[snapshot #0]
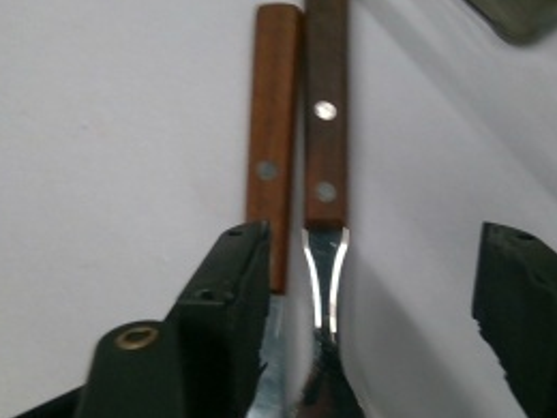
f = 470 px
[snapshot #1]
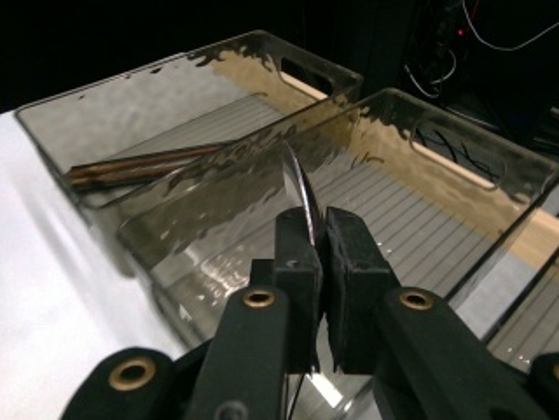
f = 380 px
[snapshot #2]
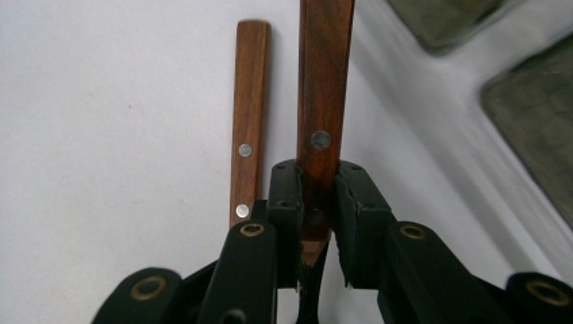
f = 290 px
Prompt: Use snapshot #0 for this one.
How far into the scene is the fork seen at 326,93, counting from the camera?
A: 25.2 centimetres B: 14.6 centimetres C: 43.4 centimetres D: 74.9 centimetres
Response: B

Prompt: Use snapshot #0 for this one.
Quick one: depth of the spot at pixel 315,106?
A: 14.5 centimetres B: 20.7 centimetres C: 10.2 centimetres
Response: A

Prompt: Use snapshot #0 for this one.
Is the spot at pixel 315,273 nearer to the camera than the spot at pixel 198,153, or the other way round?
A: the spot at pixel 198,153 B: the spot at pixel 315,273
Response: B

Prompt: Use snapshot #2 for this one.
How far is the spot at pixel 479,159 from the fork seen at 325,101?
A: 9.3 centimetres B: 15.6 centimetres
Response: A

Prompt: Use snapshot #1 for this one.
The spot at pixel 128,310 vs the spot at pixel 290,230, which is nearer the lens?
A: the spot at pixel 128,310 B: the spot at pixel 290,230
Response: B

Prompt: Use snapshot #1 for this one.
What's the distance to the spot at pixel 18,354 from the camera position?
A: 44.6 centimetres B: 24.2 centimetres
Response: B

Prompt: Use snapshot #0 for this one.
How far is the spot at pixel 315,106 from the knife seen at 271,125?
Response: 1.5 centimetres

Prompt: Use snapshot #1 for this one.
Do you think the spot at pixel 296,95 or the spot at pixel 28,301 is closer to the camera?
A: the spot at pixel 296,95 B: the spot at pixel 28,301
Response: B

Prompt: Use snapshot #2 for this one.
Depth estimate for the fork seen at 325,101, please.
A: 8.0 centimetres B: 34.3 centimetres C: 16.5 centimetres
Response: A

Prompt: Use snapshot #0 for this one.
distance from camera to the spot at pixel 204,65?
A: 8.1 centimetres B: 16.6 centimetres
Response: B

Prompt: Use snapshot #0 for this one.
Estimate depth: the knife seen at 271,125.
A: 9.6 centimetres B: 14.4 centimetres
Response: B

